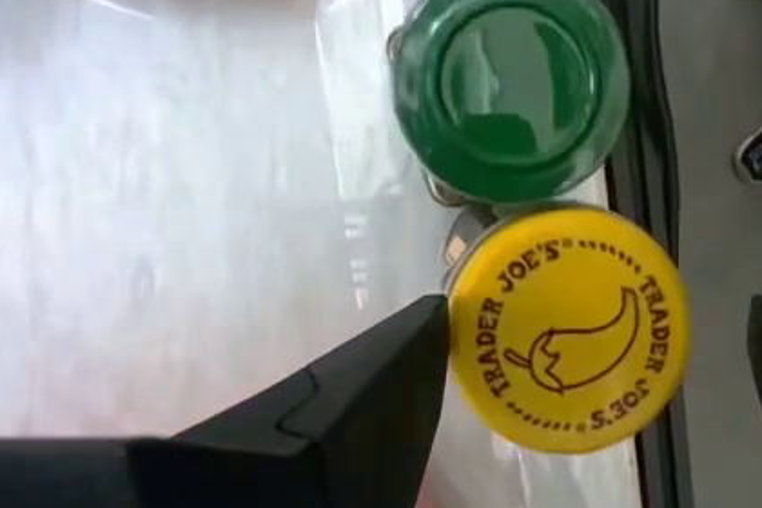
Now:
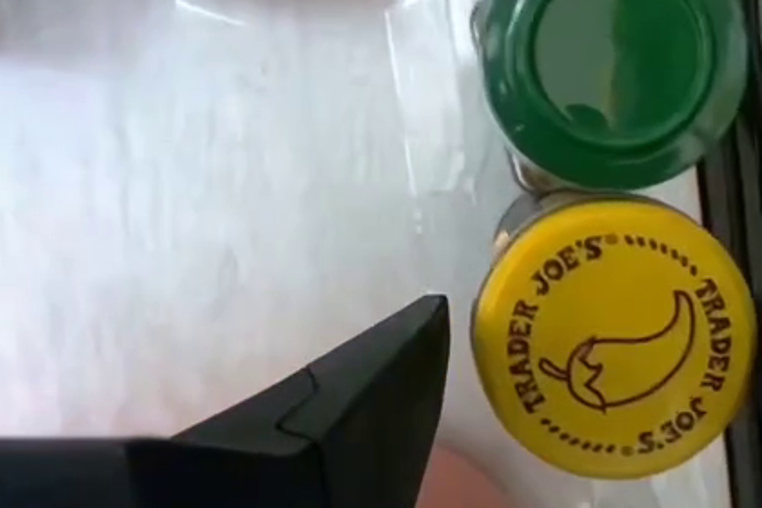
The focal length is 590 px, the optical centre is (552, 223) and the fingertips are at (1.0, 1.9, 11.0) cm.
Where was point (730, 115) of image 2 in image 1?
[612, 137]
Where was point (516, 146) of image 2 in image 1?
[427, 167]
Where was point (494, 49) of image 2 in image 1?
[406, 75]
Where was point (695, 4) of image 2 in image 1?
[581, 42]
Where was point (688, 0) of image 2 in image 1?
[575, 39]
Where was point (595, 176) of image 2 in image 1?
[503, 191]
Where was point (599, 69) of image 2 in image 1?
[497, 98]
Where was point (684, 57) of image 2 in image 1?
[573, 87]
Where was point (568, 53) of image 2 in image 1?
[471, 83]
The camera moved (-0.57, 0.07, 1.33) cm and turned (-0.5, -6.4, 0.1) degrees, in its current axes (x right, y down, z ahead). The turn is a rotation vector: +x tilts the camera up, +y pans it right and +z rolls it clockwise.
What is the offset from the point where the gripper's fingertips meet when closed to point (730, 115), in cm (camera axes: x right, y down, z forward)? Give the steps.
Match in image 1: (612, 137)
Lens distortion: small
Corrected for the turn = (612, 137) rotated by (0.5, 6.4, -0.1) degrees = (680, 130)
Disparity in x = 680 - 730 = -50 px
Pixels from centre = 680 - 552 = 128 px
Depth = (focal length * move right - pixels from centre * move ahead) / disparity = (590 * (-0.57) - 128 * 1.33) / (-50) = (-336.3 - 170.24) / (-50) = -506.54 / (-50) = 10.1 cm
Right of the camera = (x - centre x) * depth / focal length = (730 - 552) * 10.1 / 590 = 3.0 cm
Down from the camera = (y - centre y) * depth / focal length = (115 - 223) * 10.1 / 590 = -1.8 cm
From the fingertips = (right, down, depth) - fingertips = (3.0, -1.8, 10.1) - (1.0, 1.9, 11.0) = (2.0, -3.7, -0.9) cm
Between the fingers? no
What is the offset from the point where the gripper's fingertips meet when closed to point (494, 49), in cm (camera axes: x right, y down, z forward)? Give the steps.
Match in image 1: (406, 75)
Lens distortion: small
Corrected for the turn = (406, 75) rotated by (0.5, 6.4, -0.1) degrees = (474, 73)
Disparity in y = 73 - 49 = 24 px
Pixels from centre = 73 - 223 = -150 px
Depth = (focal length * move down - pixels from centre * move ahead) / disparity = (590 * 0.07 - (-150) * 1.33) / 24 = (41.3 - (-199.5)) / 24 = 240.8 / 24 = 10.0 cm
Right of the camera = (x - centre x) * depth / focal length = (494 - 552) * 10.0 / 590 = -1.0 cm
Down from the camera = (y - centre y) * depth / focal length = (49 - 223) * 10.0 / 590 = -2.9 cm
From the fingertips = (right, down, depth) - fingertips = (-1.0, -2.9, 10.0) - (1.0, 1.9, 11.0) = (-2.0, -4.8, -1.0) cm
Between the fingers? no
